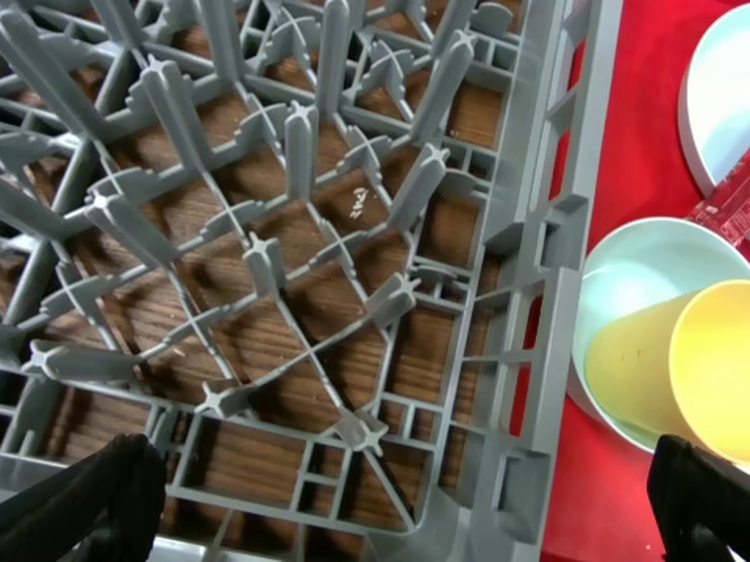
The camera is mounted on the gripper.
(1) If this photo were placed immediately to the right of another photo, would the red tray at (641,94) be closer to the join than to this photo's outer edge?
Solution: no
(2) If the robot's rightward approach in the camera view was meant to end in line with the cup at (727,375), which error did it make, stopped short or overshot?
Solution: stopped short
